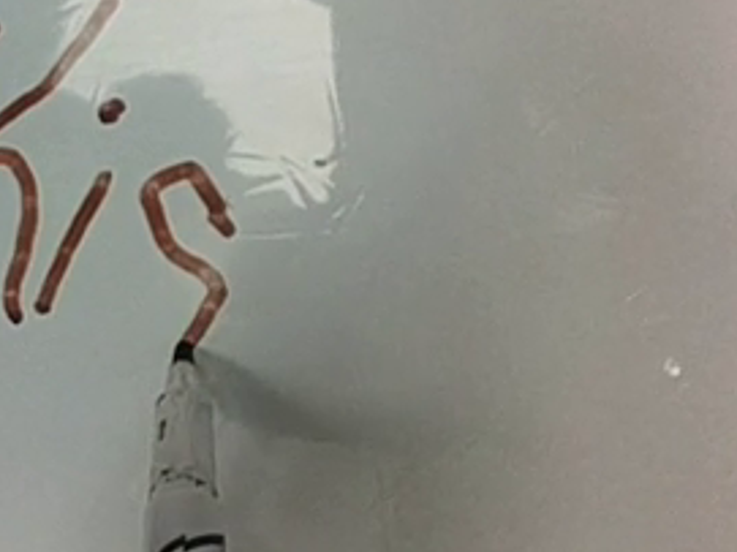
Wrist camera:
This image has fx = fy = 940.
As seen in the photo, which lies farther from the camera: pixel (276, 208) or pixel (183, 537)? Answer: pixel (276, 208)
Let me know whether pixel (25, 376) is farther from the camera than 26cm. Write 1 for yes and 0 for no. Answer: 0
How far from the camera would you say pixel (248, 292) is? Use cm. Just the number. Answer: 14.0
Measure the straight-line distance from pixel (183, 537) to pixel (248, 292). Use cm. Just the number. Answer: 4.5
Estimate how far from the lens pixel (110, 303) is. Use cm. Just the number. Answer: 14.1
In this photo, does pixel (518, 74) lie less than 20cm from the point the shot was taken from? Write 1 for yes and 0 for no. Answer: 1
